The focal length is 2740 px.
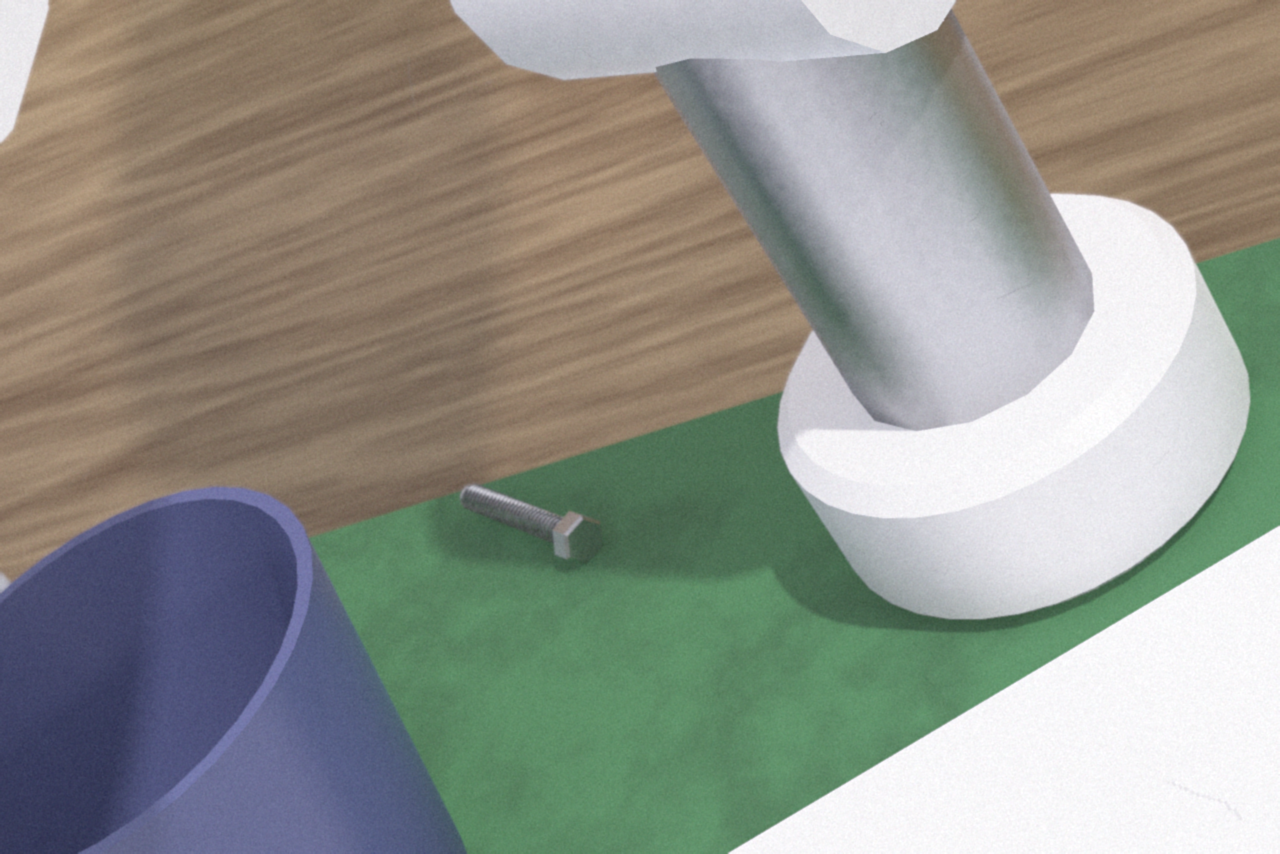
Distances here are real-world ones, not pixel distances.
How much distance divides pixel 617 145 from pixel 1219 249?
0.162 metres

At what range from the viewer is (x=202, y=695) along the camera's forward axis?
1.728ft

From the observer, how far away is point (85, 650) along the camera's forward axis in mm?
518

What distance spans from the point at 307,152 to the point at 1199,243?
240mm

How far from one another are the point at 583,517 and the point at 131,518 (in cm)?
9.6

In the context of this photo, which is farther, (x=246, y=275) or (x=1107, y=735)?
(x=246, y=275)

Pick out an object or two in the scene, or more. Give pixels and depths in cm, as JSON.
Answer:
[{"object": "bolt", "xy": [538, 522], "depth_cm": 56.7}]

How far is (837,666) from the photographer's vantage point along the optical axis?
1.646 feet

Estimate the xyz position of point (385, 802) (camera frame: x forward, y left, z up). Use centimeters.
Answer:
(47.8, 4.4, -6.6)

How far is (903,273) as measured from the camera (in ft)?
1.496

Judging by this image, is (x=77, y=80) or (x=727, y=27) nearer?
(x=727, y=27)

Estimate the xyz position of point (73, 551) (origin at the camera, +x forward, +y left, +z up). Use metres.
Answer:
(0.512, 0.106, -0.023)

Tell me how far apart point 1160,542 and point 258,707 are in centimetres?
15.8

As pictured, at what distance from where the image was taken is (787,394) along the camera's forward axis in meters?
0.509

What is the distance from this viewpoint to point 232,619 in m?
0.517

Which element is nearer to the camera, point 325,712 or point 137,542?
point 325,712

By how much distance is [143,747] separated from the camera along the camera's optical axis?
527mm

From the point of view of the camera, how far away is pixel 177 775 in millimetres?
530
